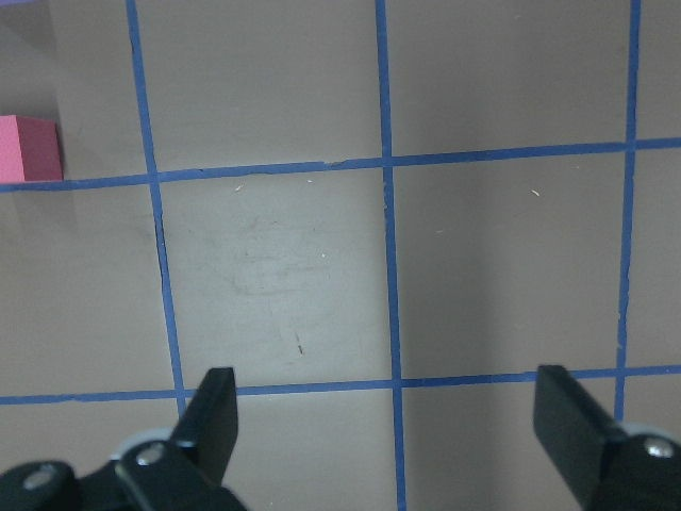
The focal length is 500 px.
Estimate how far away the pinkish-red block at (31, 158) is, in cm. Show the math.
Physical size ~ 5.9 cm
Edges: (31, 118), (31, 181)
Size in pixels = 181 - 118 = 63 px
Depth = focal length * physical size / size in pixels = 500 * 5.9 / 63 = 46.8 cm
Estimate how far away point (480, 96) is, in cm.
48.4
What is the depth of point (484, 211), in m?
0.506
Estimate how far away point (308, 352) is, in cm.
54.0
